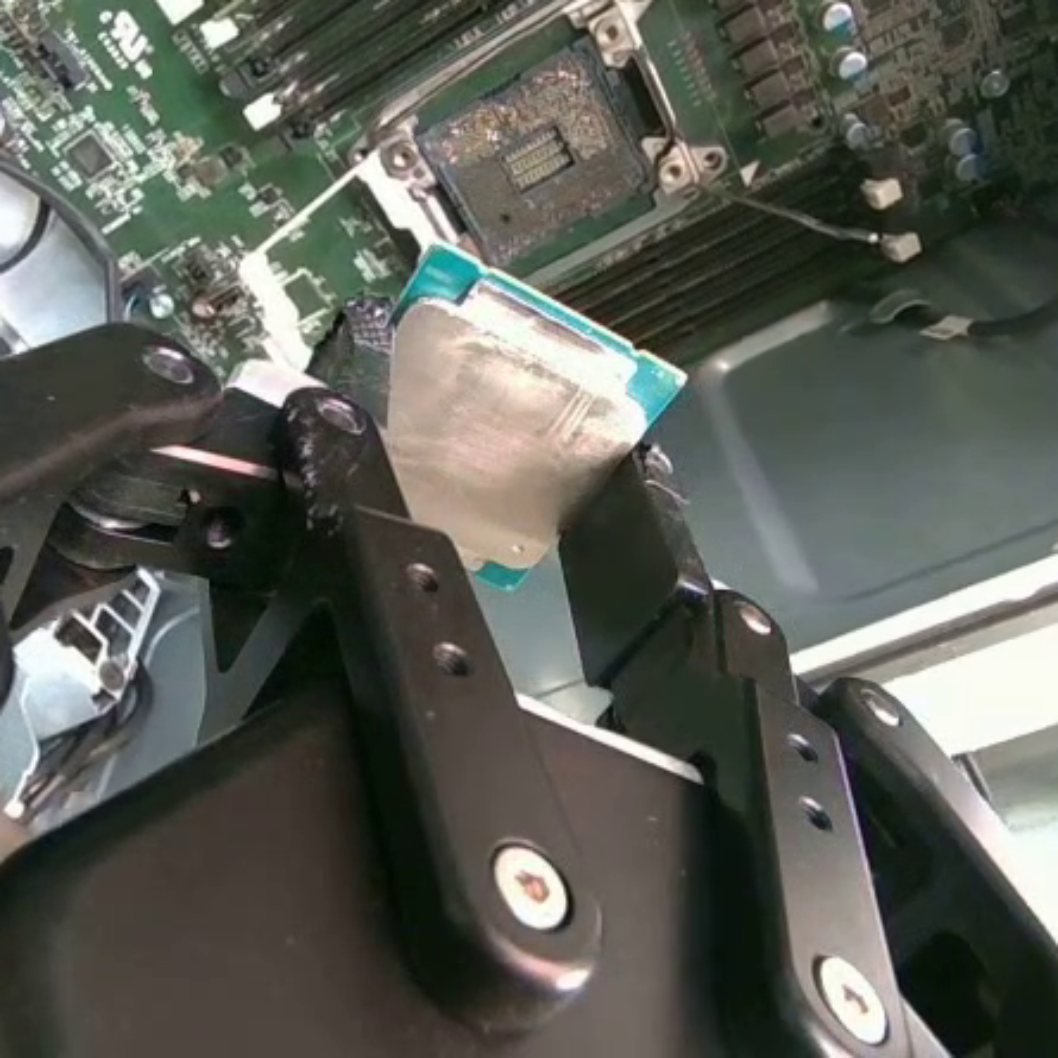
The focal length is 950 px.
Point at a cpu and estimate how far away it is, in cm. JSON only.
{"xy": [509, 393], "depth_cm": 14.3}
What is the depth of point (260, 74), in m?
0.270
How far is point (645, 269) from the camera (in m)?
0.311
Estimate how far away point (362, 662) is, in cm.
7.9
